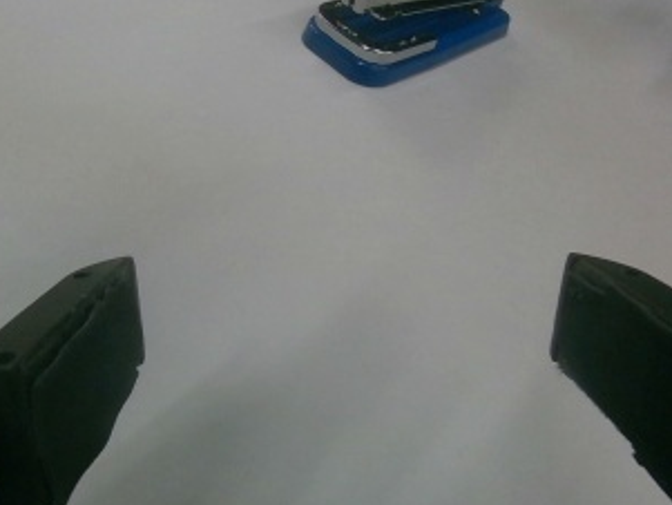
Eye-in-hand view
Of the stapler seen at (407,18) and point (286,403), the one in front from the camera's view is point (286,403).
The depth at point (376,220) is 19 cm.
Between point (322,251) and point (512,141), the object deeper in the scene is point (512,141).
From the camera's viewpoint, the closer of point (48,45) and point (110,271) is point (110,271).
The camera sees point (333,36) at a depth of 24 cm.
The straight-line distance between the stapler seen at (407,18) and point (48,45) is 18 cm.
